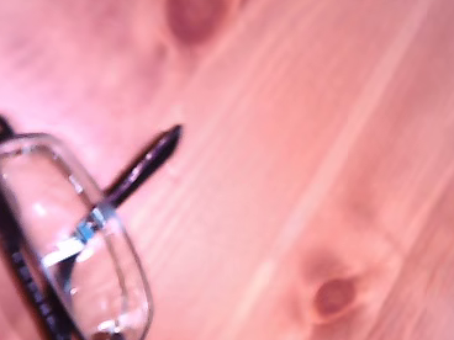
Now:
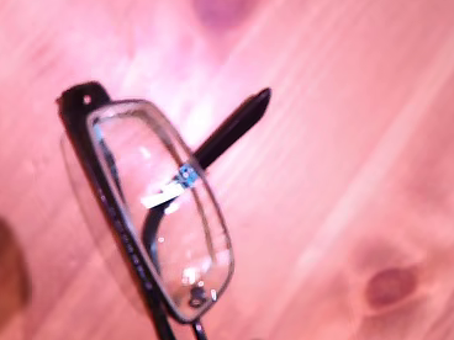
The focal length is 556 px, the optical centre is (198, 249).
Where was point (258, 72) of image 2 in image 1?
[223, 87]
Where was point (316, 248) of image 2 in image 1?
[274, 257]
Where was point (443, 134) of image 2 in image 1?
[372, 158]
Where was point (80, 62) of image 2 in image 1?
[59, 58]
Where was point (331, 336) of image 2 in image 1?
out of view
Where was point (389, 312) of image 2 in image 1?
[334, 320]
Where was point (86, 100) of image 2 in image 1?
moved
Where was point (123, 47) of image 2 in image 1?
[101, 49]
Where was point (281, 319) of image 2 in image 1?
[245, 327]
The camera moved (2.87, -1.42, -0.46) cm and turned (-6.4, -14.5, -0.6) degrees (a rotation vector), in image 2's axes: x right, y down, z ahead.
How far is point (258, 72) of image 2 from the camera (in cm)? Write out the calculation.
Same point in image 1: (223, 87)
Lens distortion: small
Corrected for the turn = (223, 87) rotated by (6.4, 14.5, 0.6) degrees = (375, 8)
Shift in x = 375 - 258 = 117 px
Pixels from centre = 375 - 198 = 177 px
Depth = (focal length * move right - pixels from centre * move ahead) / shift = (556 * 2.87 - 177 * (-0.46)) / 117 = (1595.72 - (-81.42)) / 117 = 1677.14 / 117 = 14.3 cm
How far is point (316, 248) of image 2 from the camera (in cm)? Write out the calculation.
Same point in image 1: (274, 257)
Lens distortion: small
Corrected for the turn = (274, 257) rotated by (6.4, 14.5, 0.6) degrees = (427, 194)
Shift in x = 427 - 316 = 111 px
Pixels from centre = 427 - 198 = 229 px
Depth = (focal length * move right - pixels from centre * move ahead) / shift = (556 * 2.87 - 229 * (-0.46)) / 111 = (1595.72 - (-105.34)) / 111 = 1701.06 / 111 = 15.3 cm
